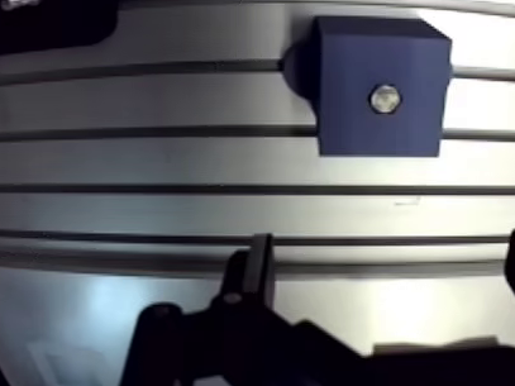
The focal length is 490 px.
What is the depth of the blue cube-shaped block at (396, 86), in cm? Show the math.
Physical span ≈ 7.4 cm
Endpoints: (319, 85), (446, 87)
Apparent span = sqrt((446 - 319)^2 + (87 - 85)^2) = 127 px
Depth = focal length * physical span / apparent span = 490 * 7.4 / 127 = 28.6 cm
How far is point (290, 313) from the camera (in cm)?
43.2
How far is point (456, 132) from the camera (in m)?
0.37
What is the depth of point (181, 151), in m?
0.36
